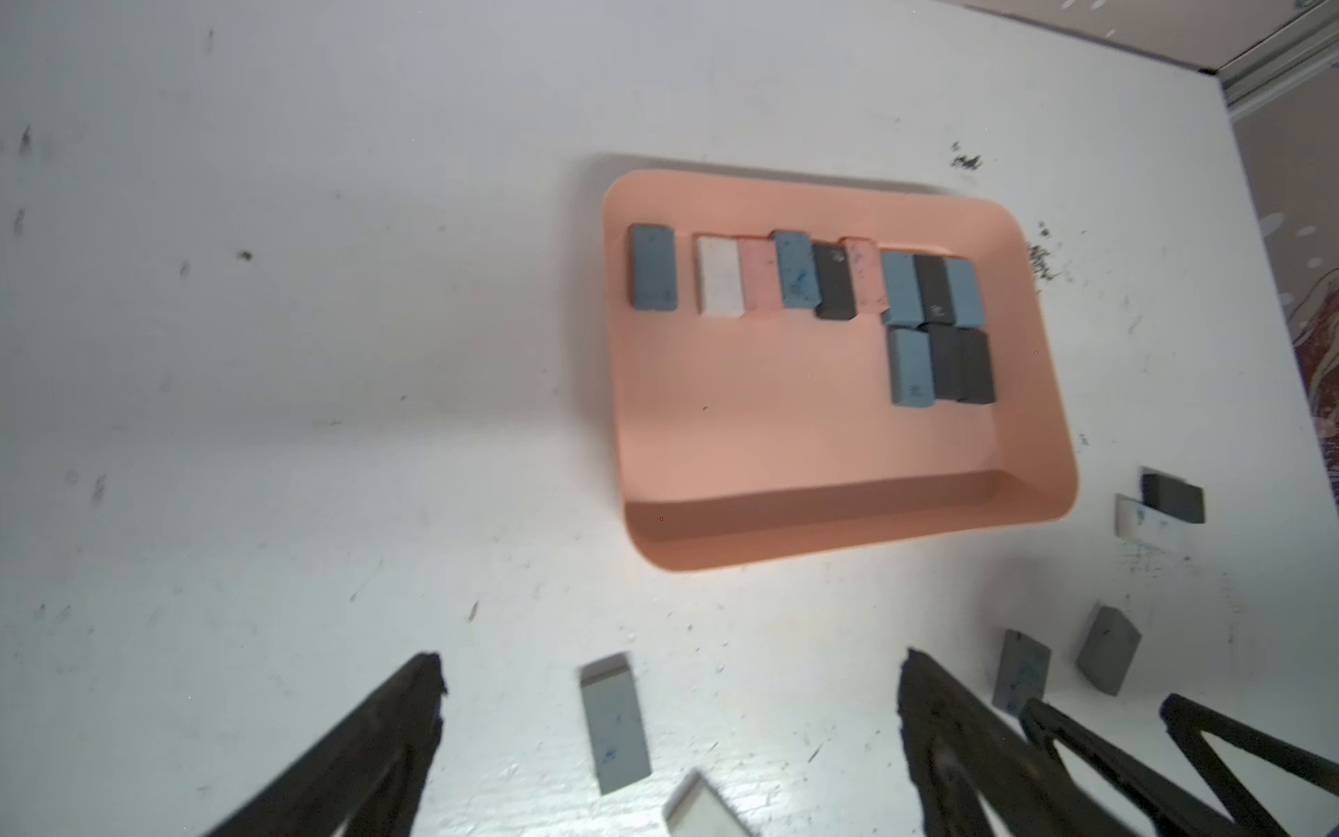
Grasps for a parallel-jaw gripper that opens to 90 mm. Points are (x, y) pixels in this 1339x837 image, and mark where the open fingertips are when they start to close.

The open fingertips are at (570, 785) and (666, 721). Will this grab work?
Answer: Yes

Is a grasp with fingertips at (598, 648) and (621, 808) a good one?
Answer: Yes

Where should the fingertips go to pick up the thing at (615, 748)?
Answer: [[565, 745], [660, 704]]

